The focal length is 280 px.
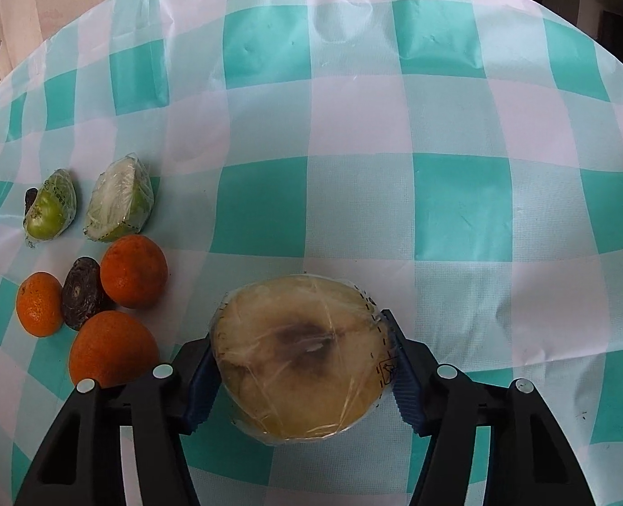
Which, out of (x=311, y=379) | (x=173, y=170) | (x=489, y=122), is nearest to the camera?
(x=311, y=379)

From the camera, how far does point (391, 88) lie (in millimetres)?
140

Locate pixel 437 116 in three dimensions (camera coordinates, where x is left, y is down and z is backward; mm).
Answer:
(-71, -76, -132)

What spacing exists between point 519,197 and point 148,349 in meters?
0.20

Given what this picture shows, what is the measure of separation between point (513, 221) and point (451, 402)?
0.11 m

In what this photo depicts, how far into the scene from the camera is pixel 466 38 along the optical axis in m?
0.12

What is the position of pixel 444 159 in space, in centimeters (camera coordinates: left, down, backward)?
(-7.1, -4.9, -13.1)

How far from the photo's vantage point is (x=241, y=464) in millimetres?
89

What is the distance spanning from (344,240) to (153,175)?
0.15m

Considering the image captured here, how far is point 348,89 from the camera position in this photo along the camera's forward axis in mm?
146

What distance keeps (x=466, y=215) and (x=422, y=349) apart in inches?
3.03

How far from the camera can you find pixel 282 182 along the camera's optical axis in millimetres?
153

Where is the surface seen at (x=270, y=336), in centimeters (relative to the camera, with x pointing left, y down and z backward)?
(1.3, 2.7, -8.8)

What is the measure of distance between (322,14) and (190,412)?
0.694ft

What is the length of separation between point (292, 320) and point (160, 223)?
0.13 meters

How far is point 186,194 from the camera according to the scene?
16.9cm

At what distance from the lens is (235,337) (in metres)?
0.09

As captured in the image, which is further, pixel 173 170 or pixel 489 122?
pixel 173 170

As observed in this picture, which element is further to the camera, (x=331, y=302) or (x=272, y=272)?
(x=272, y=272)

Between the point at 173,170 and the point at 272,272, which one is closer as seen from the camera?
the point at 272,272

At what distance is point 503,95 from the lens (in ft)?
0.39

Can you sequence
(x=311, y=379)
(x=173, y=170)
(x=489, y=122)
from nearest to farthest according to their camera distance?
(x=311, y=379)
(x=489, y=122)
(x=173, y=170)

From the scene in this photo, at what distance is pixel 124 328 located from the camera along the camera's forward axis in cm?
9.7
